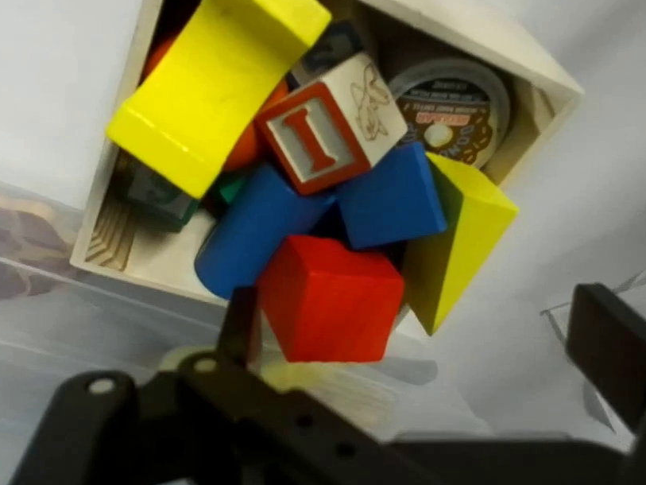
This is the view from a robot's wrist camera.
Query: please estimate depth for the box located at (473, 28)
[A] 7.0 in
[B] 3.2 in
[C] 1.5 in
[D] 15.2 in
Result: [A]
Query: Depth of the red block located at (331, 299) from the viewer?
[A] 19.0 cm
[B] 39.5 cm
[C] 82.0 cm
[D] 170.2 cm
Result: [A]
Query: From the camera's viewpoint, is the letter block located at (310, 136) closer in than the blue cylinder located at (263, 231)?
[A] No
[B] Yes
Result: [B]
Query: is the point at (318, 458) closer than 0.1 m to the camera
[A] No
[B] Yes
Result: [B]
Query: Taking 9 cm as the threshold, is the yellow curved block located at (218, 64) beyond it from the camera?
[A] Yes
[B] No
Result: [A]
